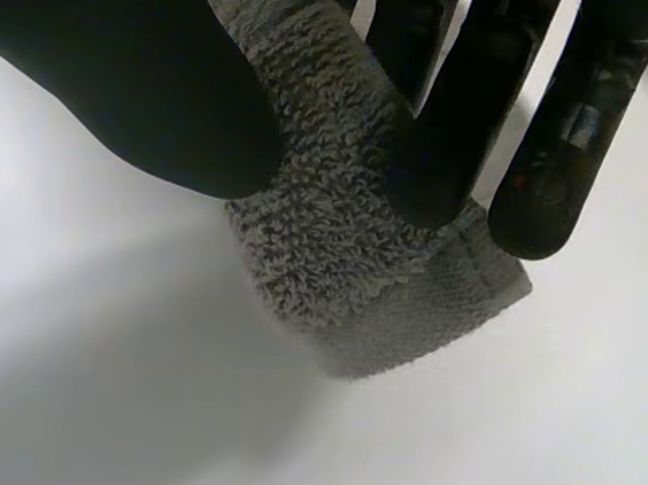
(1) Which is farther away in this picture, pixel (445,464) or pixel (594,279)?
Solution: pixel (594,279)
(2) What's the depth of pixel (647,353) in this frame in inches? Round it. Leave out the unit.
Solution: 17
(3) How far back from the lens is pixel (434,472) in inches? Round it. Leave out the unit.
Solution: 12
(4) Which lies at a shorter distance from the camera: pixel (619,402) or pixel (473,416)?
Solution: pixel (473,416)
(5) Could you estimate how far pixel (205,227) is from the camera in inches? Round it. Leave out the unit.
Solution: 11
